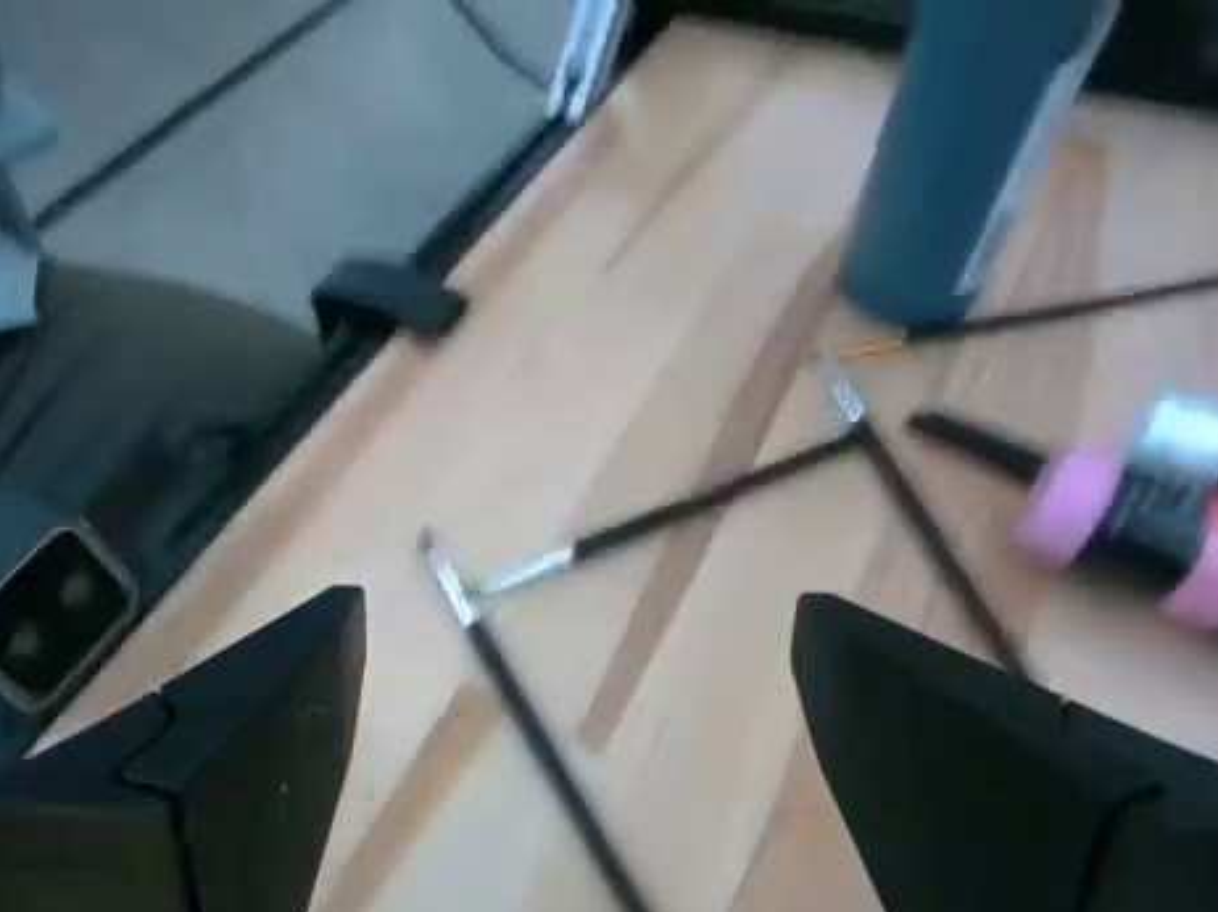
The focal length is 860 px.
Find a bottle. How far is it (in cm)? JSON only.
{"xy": [1003, 54], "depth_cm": 23.0}
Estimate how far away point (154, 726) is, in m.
0.069
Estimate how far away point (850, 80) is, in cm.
40.7
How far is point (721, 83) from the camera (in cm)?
41.5
